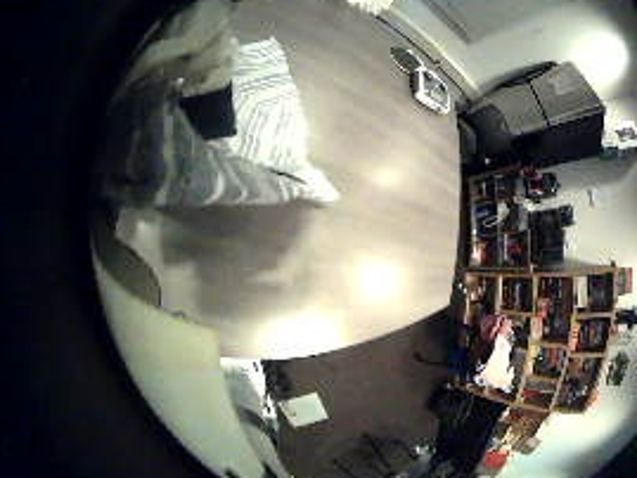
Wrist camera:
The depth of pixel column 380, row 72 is 39.0 cm.
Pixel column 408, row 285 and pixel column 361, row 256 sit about 14.7 cm from each other.
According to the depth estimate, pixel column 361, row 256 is 35.9 cm from the camera.
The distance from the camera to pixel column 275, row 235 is 32.2 cm.
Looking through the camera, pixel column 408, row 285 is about 38.6 cm away.
